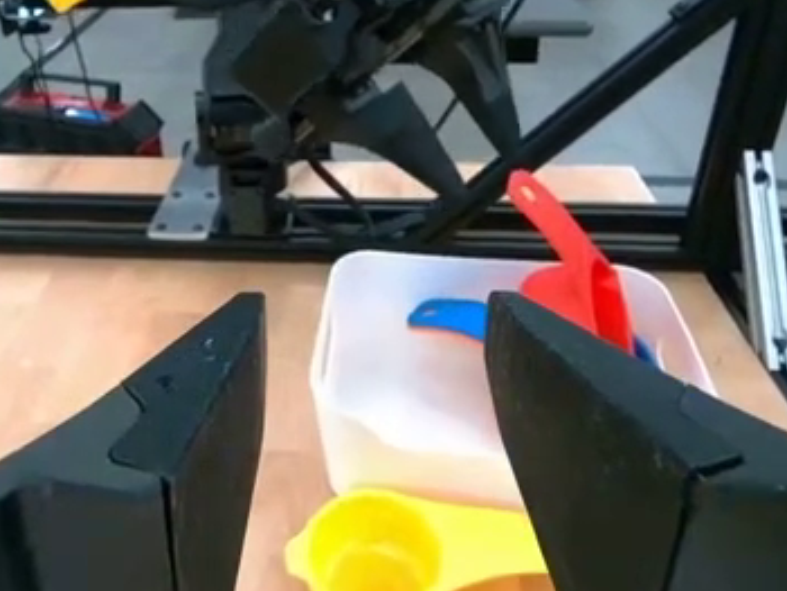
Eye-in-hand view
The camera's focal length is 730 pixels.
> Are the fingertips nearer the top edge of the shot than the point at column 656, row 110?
no
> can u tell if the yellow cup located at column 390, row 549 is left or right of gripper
right
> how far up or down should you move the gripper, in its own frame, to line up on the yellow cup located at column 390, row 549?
down by 8.2 in
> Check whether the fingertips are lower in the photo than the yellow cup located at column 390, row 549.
no
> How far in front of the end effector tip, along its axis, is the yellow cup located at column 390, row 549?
6.6 in
